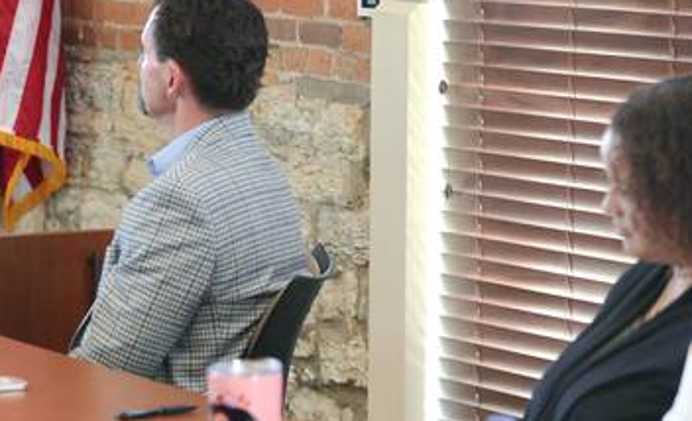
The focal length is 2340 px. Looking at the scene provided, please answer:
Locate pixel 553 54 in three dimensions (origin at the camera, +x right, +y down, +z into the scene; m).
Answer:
(0.46, -0.34, 5.17)

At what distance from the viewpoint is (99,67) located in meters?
6.51

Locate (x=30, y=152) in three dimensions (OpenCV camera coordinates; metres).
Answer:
(-0.88, -0.16, 6.51)

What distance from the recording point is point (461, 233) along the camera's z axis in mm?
5411

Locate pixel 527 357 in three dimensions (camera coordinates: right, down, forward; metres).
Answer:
(0.41, 0.33, 5.29)

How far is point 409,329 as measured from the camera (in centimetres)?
546

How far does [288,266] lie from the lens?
13.7ft

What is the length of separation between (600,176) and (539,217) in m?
0.22

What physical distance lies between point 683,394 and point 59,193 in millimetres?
4104

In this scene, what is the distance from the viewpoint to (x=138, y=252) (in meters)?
4.07

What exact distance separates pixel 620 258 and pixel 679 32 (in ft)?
1.68

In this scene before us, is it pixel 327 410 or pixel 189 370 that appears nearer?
pixel 189 370

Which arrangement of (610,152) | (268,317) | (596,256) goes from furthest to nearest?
1. (596,256)
2. (268,317)
3. (610,152)

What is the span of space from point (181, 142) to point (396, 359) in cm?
144

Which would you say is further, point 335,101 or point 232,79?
point 335,101

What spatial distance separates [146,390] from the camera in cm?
365

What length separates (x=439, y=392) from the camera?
551cm

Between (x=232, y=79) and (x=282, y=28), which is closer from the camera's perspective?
(x=232, y=79)

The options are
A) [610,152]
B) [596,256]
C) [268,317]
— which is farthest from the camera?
[596,256]

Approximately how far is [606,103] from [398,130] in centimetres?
57

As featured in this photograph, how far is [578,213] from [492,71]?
16.2 inches

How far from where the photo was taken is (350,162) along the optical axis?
18.5ft

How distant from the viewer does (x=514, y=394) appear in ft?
17.5
